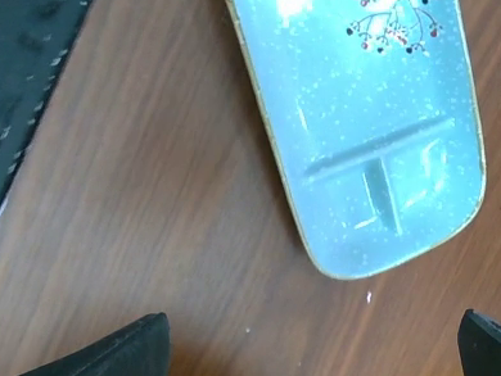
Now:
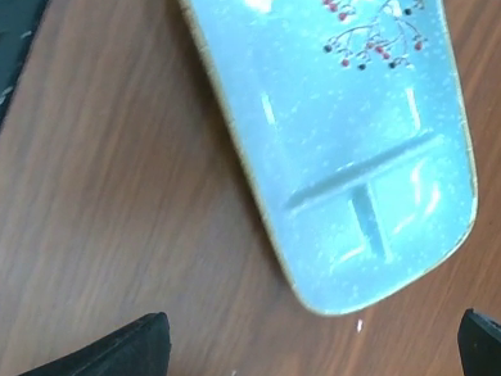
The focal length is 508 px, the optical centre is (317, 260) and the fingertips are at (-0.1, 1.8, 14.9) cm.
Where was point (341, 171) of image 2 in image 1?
[357, 145]
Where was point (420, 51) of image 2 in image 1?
[436, 38]
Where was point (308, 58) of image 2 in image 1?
[331, 39]
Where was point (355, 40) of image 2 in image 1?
[375, 25]
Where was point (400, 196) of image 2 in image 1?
[411, 174]
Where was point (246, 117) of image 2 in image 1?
[272, 88]
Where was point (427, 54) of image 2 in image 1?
[441, 41]
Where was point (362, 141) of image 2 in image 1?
[378, 119]
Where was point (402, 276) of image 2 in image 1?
[411, 248]
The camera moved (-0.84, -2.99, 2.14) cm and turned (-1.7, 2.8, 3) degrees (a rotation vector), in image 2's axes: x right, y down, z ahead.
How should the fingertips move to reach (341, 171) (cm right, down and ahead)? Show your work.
Same point in image 1: (357, 145)
Lens distortion: small
Corrected for the turn = (357, 145) rotated by (1.7, -2.8, -3) degrees = (326, 128)
Shift in y = 128 - 171 = -43 px
Pixels from centre = 128 - 260 = -132 px
Depth = (focal length × move down - pixels from centre × move ahead) / shift = (508 × (-2.99) - (-132) × 2.14) / (-43) = (-1518.92 - (-282.48)) / (-43) = -1236.44 / (-43) = 28.8 cm
Right of the camera = (x - centre x) × depth / focal length = (341 - 317) × 28.8 / 508 = 1.4 cm
Down from the camera = (y - centre y) × depth / focal length = (171 - 260) × 28.8 / 508 = -5.0 cm
Offset = (right, down, depth) - fingertips = (1.4, -5.0, 28.8) - (-0.1, 1.8, 14.9) = (1.5, -6.8, 13.9) cm
Between the fingers? no
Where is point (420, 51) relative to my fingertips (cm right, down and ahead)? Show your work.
Same point in image 1: (436, 38)
Lens distortion: small
Corrected for the turn = (436, 38) rotated by (1.7, -2.8, -3) degrees = (399, 17)
Shift in y = 17 - 51 = -34 px
Pixels from centre = 17 - 260 = -243 px
Depth = (focal length × move down - pixels from centre × move ahead) / shift = (508 × (-2.99) - (-243) × 2.14) / (-34) = (-1518.92 - (-520.02)) / (-34) = -998.9 / (-34) = 29.4 cm
Right of the camera = (x - centre x) × depth / focal length = (420 - 317) × 29.4 / 508 = 6.0 cm
Down from the camera = (y - centre y) × depth / focal length = (51 - 260) × 29.4 / 508 = -12.1 cm
Offset = (right, down, depth) - fingertips = (6.0, -12.1, 29.4) - (-0.1, 1.8, 14.9) = (6.1, -13.9, 14.5) cm
Between the fingers? no
